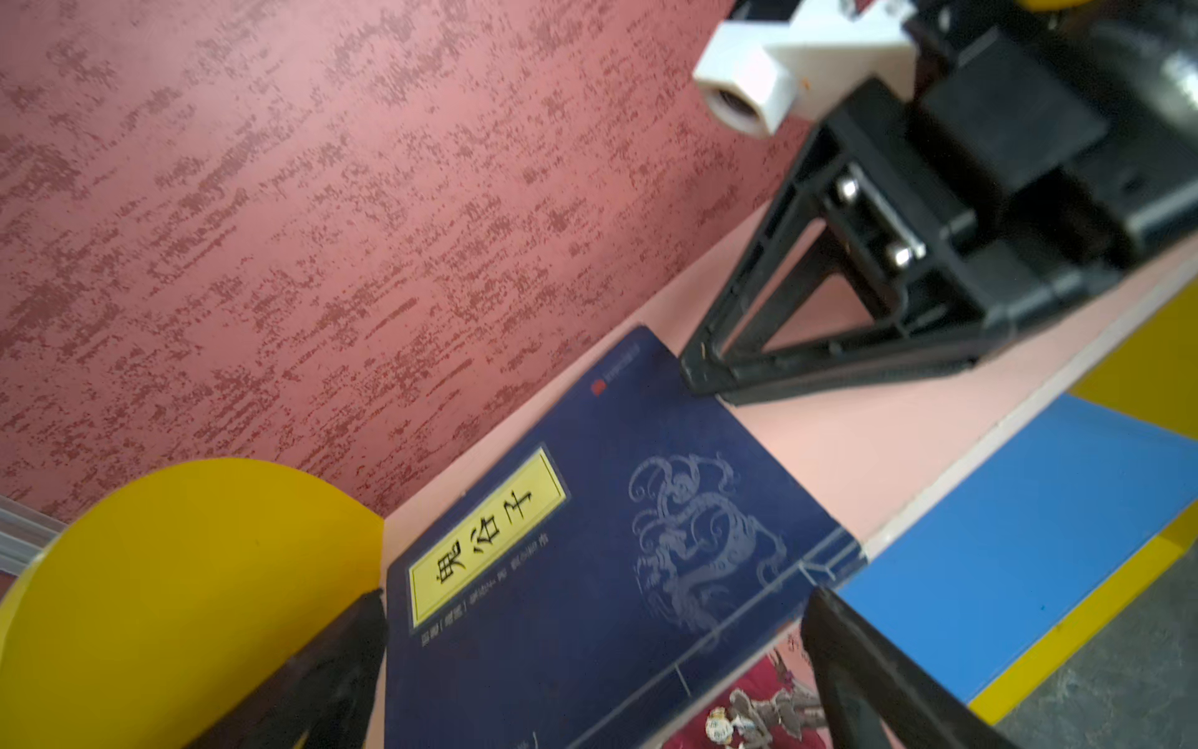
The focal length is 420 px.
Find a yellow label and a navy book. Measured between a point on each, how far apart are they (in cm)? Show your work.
Yellow label: at (526, 497), depth ≈ 20.5 cm
Navy book: at (634, 552), depth ≈ 16.2 cm
Offset in the image plane ≈ 4.9 cm
Depth offset = 20.5 − 16.2 = 4.3 cm
Total distance = √(offset in the image plane² + depth offset²) = √(4.9² + 4.3²) = 6.5 cm
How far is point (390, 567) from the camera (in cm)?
23.9
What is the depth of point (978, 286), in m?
0.091
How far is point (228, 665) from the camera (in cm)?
15.8
